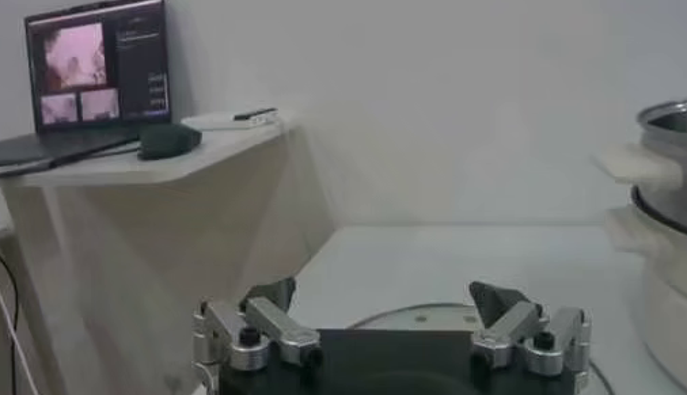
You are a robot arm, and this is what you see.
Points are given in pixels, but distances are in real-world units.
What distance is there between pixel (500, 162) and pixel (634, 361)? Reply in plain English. Pixel (500, 162) and pixel (634, 361) are 376 mm apart.
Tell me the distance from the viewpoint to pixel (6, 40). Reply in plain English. The estimated depth of pixel (6, 40) from the camera is 1004 mm.
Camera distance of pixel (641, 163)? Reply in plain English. The estimated depth of pixel (641, 163) from the camera is 347 mm.
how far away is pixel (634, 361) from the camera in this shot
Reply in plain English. From the lens, pixel (634, 361) is about 412 mm away.
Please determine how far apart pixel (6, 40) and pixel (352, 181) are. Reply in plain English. The actual distance between pixel (6, 40) and pixel (352, 181) is close to 846 mm.
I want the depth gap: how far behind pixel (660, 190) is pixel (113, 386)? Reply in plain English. In this image, pixel (113, 386) is behind pixel (660, 190) by roughly 861 mm.
